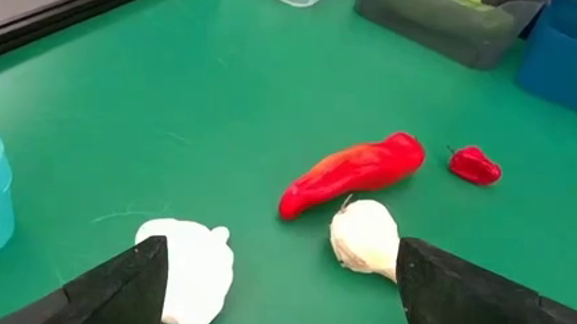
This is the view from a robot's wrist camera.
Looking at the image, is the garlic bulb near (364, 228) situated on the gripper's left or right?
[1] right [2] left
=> 1
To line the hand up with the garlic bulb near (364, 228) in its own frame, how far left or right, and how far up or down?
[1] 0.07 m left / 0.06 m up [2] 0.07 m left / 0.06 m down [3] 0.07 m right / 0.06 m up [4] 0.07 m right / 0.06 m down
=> 4
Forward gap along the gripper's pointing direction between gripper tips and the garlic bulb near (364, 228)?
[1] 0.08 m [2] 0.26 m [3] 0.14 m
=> 3
